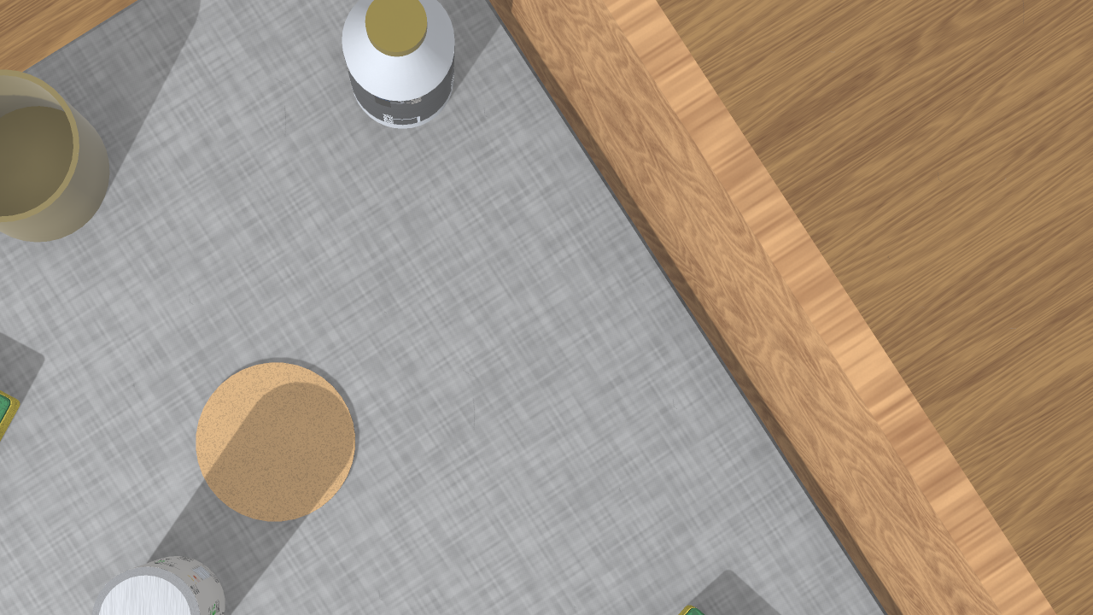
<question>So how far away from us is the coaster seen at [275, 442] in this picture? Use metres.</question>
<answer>About 1.25 metres</answer>
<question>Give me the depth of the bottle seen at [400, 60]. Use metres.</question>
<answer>About 1.13 metres</answer>
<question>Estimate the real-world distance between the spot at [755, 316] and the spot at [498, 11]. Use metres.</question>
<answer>About 0.30 metres</answer>
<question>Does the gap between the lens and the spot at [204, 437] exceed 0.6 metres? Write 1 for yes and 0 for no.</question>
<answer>1</answer>
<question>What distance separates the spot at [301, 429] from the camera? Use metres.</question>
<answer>About 1.25 metres</answer>
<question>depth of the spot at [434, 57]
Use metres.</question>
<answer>About 1.15 metres</answer>
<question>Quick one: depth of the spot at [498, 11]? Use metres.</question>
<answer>About 1.34 metres</answer>
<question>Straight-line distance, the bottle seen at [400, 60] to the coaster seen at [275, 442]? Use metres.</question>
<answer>About 0.24 metres</answer>
